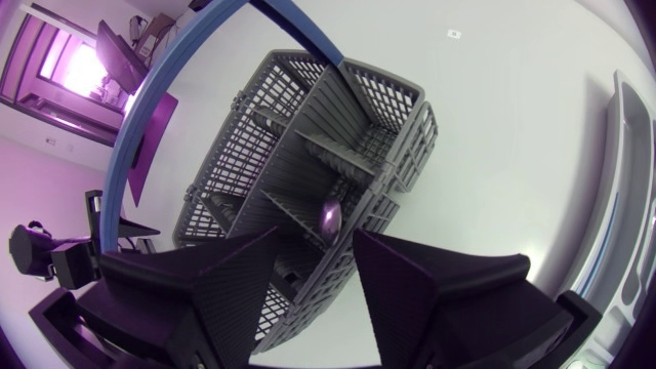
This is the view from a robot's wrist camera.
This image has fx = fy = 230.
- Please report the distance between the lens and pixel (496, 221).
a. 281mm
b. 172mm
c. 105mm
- b
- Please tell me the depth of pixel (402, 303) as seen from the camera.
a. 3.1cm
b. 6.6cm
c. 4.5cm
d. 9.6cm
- b
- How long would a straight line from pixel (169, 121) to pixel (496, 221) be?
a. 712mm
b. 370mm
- a
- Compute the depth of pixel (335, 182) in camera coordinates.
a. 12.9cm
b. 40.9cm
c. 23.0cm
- c
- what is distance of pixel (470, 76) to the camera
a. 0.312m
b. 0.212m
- b
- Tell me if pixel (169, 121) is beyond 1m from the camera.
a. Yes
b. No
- b
